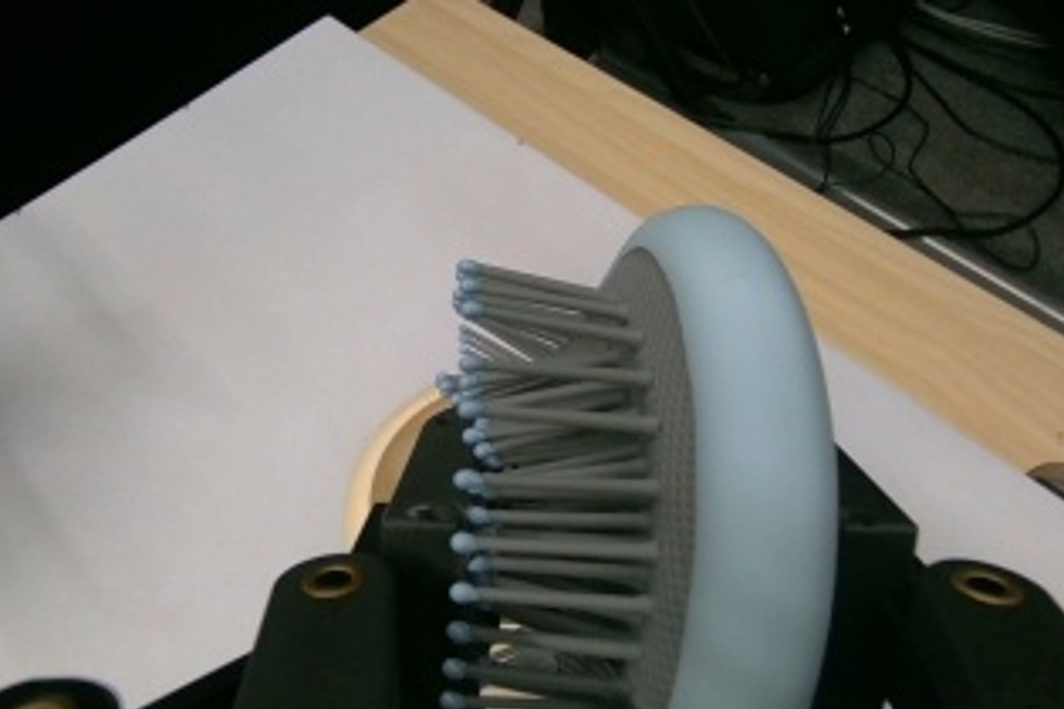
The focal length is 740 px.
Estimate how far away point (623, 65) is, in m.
1.49
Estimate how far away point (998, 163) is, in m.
1.29
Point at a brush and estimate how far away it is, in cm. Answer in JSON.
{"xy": [643, 545], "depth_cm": 7.4}
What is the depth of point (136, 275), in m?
0.42
